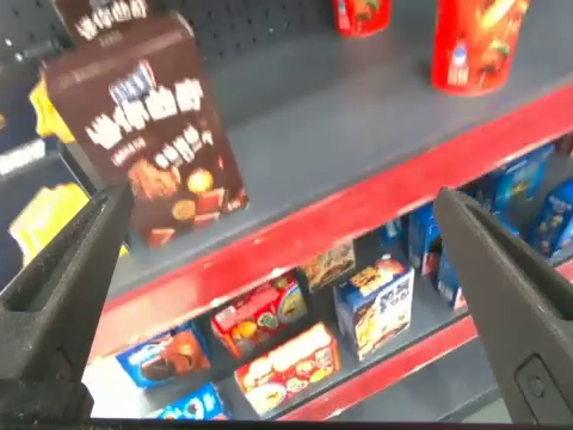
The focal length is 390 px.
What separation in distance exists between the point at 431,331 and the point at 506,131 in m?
0.378

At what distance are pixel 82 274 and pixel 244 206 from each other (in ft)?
0.774

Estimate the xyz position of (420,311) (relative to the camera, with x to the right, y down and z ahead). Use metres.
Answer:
(0.218, 0.157, 0.656)

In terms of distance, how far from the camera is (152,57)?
8.77 inches

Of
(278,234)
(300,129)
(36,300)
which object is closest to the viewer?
(36,300)

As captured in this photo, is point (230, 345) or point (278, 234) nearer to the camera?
point (278, 234)

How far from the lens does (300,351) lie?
55.8cm

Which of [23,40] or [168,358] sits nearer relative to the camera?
[23,40]

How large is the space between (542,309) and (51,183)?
27.1 centimetres

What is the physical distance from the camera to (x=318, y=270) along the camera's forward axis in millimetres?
694

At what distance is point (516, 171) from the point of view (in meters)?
0.690

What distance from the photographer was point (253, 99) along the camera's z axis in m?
0.440

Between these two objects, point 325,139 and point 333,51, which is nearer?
point 325,139

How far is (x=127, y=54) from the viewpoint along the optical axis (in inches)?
8.64

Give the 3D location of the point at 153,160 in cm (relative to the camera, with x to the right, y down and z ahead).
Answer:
(-9.0, -3.7, 25.9)

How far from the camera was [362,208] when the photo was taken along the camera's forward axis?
0.332 m

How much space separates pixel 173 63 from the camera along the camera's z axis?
0.751ft

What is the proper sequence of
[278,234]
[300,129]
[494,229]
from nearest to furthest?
1. [494,229]
2. [278,234]
3. [300,129]

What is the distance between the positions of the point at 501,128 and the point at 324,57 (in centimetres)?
21.8

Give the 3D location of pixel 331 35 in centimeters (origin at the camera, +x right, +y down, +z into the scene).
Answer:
(5.7, -23.3, 51.5)

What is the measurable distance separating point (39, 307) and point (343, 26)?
0.511 m

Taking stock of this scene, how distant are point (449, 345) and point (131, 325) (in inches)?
21.59

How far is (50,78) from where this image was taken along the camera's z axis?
0.218m
